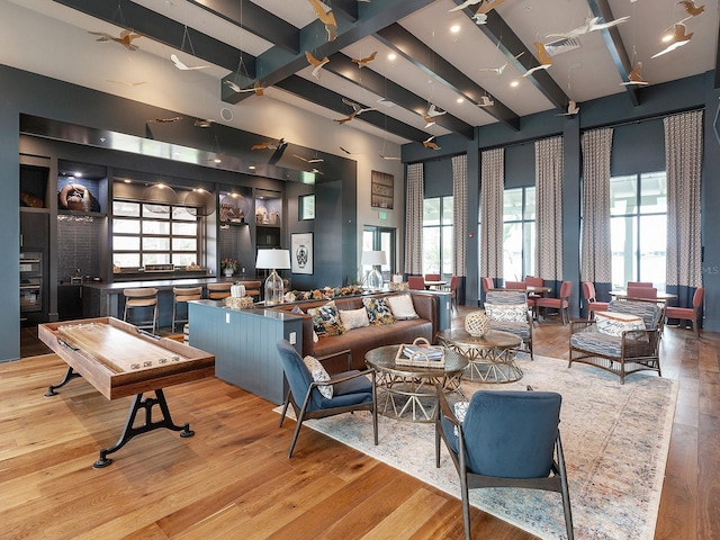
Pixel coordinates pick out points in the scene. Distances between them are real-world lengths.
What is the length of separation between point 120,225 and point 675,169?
1146 cm

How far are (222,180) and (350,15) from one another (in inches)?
219

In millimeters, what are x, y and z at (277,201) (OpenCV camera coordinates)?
(-2262, -1862, 10664)

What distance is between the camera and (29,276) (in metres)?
6.98

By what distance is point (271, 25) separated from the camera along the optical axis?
5.33 meters

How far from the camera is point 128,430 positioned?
9.24ft

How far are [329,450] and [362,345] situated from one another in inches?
70.4

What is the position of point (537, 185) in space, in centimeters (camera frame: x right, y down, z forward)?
(427, -205, 939)

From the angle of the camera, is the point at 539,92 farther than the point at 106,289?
Yes

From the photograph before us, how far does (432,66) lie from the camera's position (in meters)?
6.52

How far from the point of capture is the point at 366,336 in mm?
4715

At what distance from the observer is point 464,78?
729 centimetres

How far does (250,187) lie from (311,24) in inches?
193

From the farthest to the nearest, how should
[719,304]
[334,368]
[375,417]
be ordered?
[719,304], [334,368], [375,417]

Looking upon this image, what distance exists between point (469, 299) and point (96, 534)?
9636 millimetres

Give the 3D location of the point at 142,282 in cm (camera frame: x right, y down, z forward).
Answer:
(-427, 25, 765)

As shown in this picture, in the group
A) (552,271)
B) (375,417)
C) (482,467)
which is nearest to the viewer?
(482,467)

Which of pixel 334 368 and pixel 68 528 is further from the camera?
pixel 334 368

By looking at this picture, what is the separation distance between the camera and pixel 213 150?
6668 millimetres

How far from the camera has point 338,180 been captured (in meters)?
9.36

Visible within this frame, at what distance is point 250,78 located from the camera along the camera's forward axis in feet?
21.1

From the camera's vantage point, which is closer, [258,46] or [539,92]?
[258,46]

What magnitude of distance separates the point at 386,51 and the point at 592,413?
5954 millimetres
